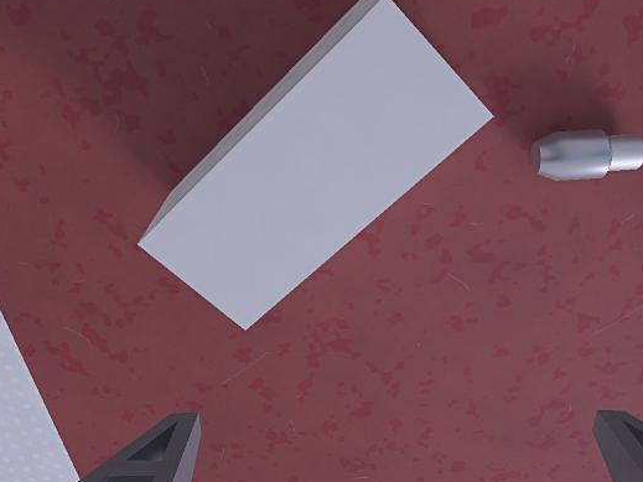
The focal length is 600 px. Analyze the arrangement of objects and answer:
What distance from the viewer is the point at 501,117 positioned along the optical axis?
20.8 cm

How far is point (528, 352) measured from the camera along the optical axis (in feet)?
0.832

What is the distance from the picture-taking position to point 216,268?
189 millimetres

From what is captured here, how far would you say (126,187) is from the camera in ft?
0.731

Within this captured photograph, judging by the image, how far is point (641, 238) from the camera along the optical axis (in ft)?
0.750

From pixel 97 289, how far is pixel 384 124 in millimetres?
141

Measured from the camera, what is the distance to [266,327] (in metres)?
0.250

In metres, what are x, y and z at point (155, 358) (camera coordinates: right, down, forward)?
(-0.070, 0.050, 0.258)

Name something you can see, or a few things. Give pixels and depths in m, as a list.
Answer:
- plug (586, 154): 0.197 m
- block (314, 161): 0.172 m

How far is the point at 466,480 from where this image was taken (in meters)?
0.288

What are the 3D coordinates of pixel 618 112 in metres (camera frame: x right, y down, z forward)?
(0.104, -0.045, 0.207)

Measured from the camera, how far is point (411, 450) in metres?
0.280
